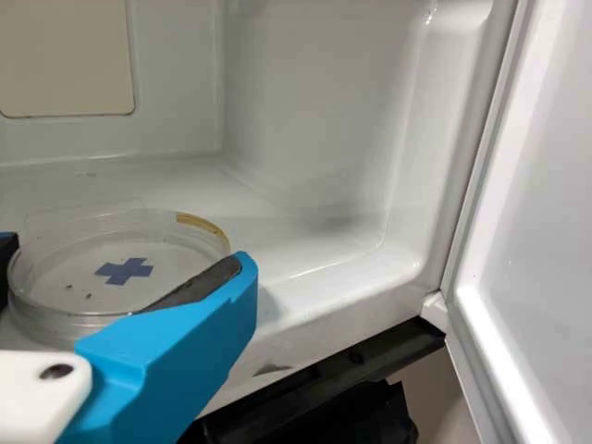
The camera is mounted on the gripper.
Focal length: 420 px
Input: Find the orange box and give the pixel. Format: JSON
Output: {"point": null}
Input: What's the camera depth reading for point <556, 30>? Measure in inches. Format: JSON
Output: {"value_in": 6.7}
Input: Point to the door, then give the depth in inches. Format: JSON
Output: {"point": [546, 231], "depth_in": 6.7}
